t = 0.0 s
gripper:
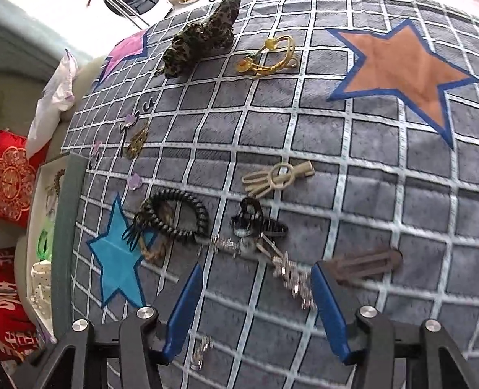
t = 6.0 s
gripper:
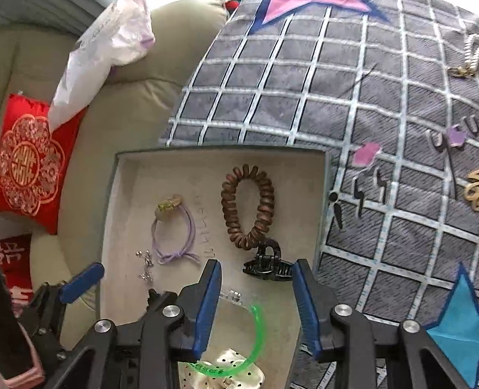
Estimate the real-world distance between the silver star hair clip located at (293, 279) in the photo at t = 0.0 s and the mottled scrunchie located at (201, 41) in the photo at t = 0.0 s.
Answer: 0.240 m
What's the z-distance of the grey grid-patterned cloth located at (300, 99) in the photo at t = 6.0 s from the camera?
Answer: 0.185 m
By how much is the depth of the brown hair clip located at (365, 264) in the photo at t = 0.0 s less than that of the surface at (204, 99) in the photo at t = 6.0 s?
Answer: 0.101 m
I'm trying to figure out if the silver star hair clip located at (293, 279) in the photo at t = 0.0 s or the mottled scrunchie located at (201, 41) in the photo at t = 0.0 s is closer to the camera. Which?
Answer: the silver star hair clip
